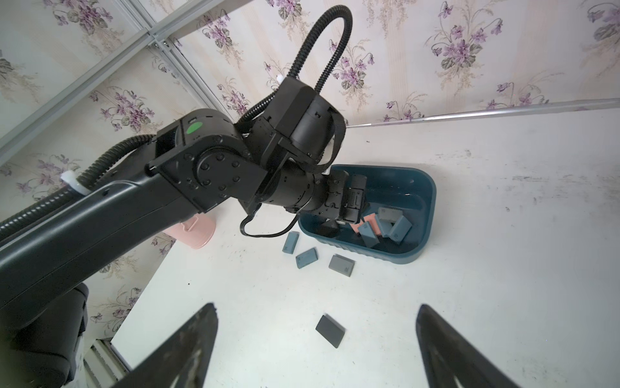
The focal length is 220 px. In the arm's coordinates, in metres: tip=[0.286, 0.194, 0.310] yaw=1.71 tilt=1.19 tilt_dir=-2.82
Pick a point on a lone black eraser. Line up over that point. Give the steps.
Lone black eraser: at (330, 329)
Going straight down, the gripper lands at: (398, 363)
Error right in the picture ≈ -0.099 m
Error up in the picture ≈ 0.043 m
Picture right, in the arm's axes = (cos(yaw), sin(yaw)) = (cos(1.71), sin(1.71)) = (-0.139, 0.990)
Picture up, in the arm's axes = (-sin(yaw), cos(yaw)) = (-0.990, -0.139)
Move = error right * picture right + error up * picture up = -0.099 * (-0.139, 0.990) + 0.043 * (-0.990, -0.139) = (-0.029, -0.104) m
New position = tip + move = (0.286, 0.194) + (-0.029, -0.104) = (0.257, 0.090) m
Distance to move = sqrt((-0.029)^2 + (-0.104)^2) = 0.108 m
Lined up before the move (within 0.02 m)? 0.108 >= 0.02, so no
